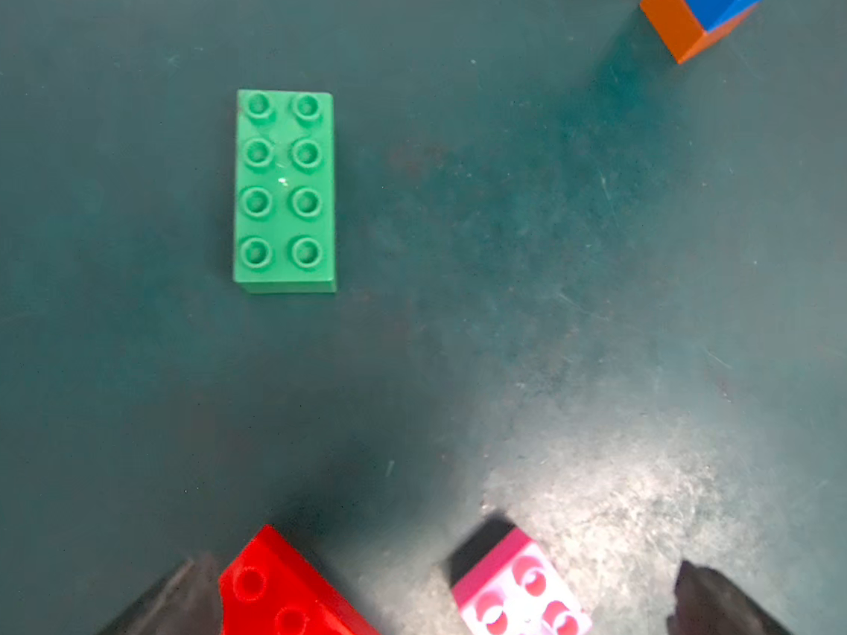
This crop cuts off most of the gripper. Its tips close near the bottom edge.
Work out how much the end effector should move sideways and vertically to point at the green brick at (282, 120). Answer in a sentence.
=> Adjust 56 mm to the left and 67 mm up.
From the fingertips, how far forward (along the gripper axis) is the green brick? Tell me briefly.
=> Looks like 117 mm.
